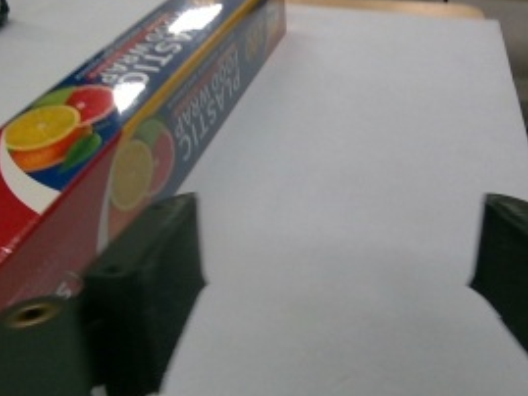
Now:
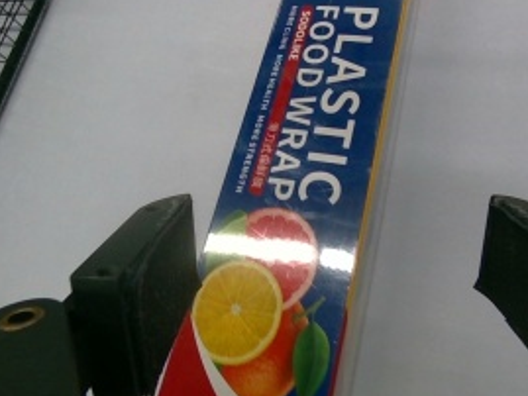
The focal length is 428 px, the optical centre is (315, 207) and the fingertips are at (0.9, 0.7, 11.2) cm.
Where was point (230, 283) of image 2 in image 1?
[43, 114]
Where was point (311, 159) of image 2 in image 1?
[135, 67]
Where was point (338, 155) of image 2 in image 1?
[154, 67]
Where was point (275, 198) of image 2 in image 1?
[100, 81]
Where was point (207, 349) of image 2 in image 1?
[6, 143]
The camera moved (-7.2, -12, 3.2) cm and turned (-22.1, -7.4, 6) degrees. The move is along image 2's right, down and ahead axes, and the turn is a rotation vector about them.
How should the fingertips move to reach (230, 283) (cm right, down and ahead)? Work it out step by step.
Same point in image 1: (43, 114)
Lens distortion: small
Without the rotation = (43, 114) rotated by (22.1, 7.4, -6) degrees = (63, -38)
Shift in y = -38 - 283 = -321 px
Pixels from centre = -38 - 207 = -245 px
Depth = (focal length * move down - pixels from centre * move ahead) / shift = (428 * (-12) - (-245) * 3.2) / (-321) = (-5136 - (-784)) / (-321) = -4352 / (-321) = 13.6 cm
Right of the camera = (x - centre x) * depth / focal length = (230 - 315) * 13.6 / 428 = -2.7 cm
Down from the camera = (y - centre y) * depth / focal length = (283 - 207) * 13.6 / 428 = 2.4 cm
Offset = (right, down, depth) - fingertips = (-2.7, 2.4, 13.6) - (0.9, 0.7, 11.2) = (-3.6, 1.7, 2.4) cm
If I closed now, would that point be between the fingertips? no
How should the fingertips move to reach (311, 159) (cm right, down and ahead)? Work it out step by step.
Same point in image 1: (135, 67)
Lens distortion: small
Without the rotation = (135, 67) rotated by (22.1, 7.4, -6) degrees = (140, -117)
Shift in y = -117 - 159 = -276 px
Pixels from centre = -117 - 207 = -324 px
Depth = (focal length * move down - pixels from centre * move ahead) / shift = (428 * (-12) - (-324) * 3.2) / (-276) = (-5136 - (-1036.8)) / (-276) = -4099.2 / (-276) = 14.9 cm
Right of the camera = (x - centre x) * depth / focal length = (311 - 315) * 14.9 / 428 = -0.1 cm
Down from the camera = (y - centre y) * depth / focal length = (159 - 207) * 14.9 / 428 = -1.7 cm
Offset = (right, down, depth) - fingertips = (-0.1, -1.7, 14.9) - (0.9, 0.7, 11.2) = (-1.0, -2.4, 3.7) cm
If I closed now, would that point be between the fingertips? no
